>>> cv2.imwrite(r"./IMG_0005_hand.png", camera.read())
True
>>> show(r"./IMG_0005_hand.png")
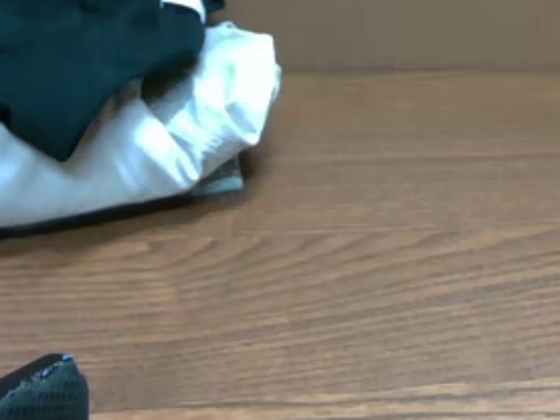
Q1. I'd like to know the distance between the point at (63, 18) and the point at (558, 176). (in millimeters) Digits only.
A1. 347

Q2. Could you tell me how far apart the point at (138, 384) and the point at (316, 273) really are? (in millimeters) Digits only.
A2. 109

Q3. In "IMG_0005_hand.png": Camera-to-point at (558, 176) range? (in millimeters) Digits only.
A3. 441

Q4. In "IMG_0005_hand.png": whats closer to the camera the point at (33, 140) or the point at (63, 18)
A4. point at (33, 140)

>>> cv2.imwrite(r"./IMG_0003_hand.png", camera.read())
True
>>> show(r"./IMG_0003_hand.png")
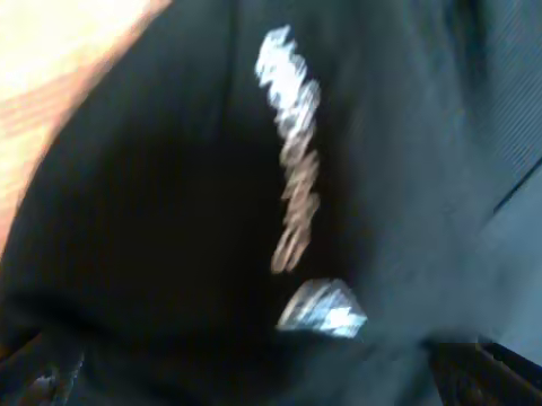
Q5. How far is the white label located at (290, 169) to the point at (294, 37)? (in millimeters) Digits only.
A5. 34

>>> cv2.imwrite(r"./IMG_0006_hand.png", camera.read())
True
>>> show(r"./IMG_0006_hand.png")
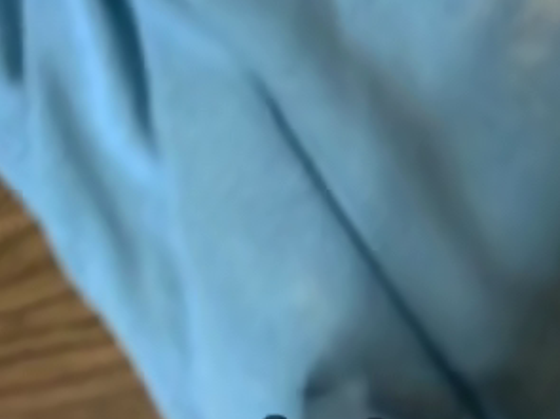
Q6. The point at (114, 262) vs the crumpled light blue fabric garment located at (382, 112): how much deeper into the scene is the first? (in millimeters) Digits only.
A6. 29

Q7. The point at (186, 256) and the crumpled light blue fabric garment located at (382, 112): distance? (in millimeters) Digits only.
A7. 49

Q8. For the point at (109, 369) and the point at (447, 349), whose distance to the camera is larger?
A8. point at (109, 369)

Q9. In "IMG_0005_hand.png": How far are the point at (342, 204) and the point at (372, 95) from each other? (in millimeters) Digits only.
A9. 169

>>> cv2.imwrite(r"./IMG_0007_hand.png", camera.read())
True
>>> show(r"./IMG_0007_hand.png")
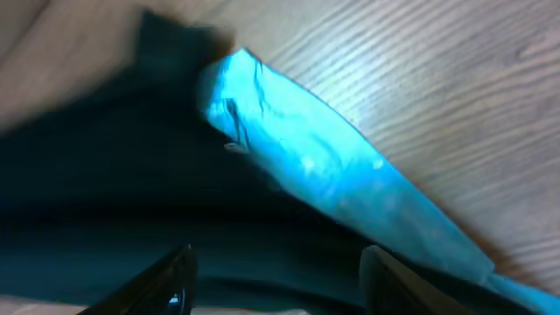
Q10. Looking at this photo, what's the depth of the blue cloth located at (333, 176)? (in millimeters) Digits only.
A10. 314

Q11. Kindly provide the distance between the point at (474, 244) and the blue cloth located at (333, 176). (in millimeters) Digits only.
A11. 150

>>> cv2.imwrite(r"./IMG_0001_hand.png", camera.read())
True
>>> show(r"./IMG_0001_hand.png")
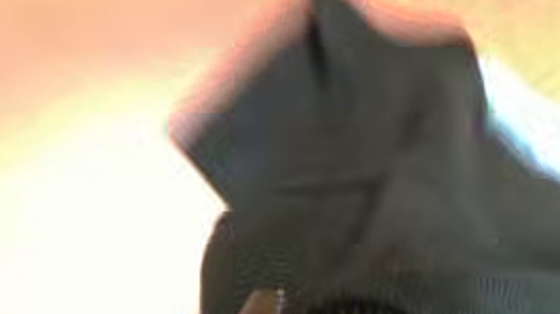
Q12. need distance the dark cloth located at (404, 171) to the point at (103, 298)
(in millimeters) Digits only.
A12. 173

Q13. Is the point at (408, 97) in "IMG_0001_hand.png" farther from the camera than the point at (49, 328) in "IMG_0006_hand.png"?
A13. Yes

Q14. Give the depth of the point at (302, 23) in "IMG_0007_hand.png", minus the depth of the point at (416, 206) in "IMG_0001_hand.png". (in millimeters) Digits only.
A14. -72

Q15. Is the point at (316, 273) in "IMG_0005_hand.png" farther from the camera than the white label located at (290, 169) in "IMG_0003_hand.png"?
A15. Yes

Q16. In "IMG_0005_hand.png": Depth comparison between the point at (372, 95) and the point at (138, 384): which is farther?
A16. point at (372, 95)

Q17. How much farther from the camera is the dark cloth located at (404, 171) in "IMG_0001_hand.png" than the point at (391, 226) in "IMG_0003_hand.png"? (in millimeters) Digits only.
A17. 275

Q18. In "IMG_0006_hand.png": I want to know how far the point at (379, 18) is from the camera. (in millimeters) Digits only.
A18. 101

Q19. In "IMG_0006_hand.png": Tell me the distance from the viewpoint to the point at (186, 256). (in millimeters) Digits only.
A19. 125

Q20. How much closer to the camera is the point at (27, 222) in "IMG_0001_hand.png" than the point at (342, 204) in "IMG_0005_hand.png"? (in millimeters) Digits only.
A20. 73

